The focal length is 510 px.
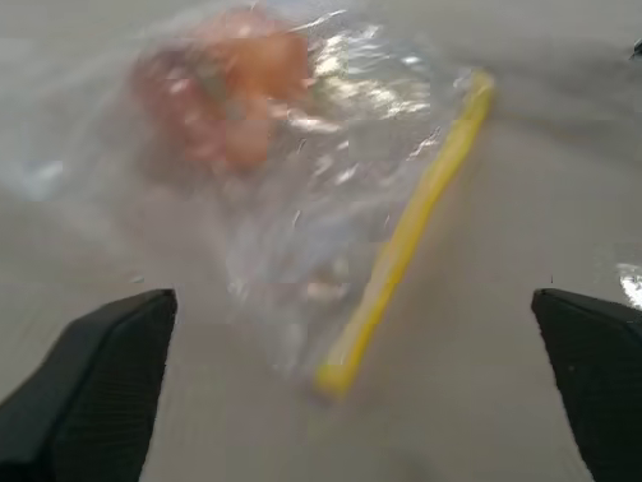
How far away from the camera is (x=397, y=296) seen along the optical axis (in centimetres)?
16.3

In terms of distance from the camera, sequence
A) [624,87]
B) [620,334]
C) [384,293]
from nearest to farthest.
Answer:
[620,334], [384,293], [624,87]

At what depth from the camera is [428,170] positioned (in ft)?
0.709

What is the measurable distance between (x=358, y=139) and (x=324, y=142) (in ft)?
0.051

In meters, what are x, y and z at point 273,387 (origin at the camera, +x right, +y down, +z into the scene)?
(-0.013, 0.040, 0.136)

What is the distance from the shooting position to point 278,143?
222mm

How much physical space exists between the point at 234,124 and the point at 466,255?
11.2 centimetres

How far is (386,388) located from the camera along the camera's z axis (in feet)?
0.453

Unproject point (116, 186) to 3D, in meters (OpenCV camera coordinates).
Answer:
(-0.081, -0.021, 0.196)

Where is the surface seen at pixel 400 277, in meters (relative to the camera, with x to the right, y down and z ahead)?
(0.027, 0.012, 0.169)

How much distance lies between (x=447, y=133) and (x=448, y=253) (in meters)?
0.083

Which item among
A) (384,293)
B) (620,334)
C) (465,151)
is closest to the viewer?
(620,334)

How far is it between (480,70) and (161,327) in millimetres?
259

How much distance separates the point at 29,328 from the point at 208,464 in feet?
0.238

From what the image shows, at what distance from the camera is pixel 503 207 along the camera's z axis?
20.2 centimetres

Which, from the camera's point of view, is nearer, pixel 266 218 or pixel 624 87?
pixel 266 218

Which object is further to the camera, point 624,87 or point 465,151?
point 624,87

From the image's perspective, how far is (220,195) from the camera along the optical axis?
0.195 metres

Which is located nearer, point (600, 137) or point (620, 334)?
point (620, 334)

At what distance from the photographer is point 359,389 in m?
0.137

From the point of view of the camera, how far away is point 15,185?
19.4cm

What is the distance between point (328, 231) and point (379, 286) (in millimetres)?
31

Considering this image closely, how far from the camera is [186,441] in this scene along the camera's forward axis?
12.0 cm
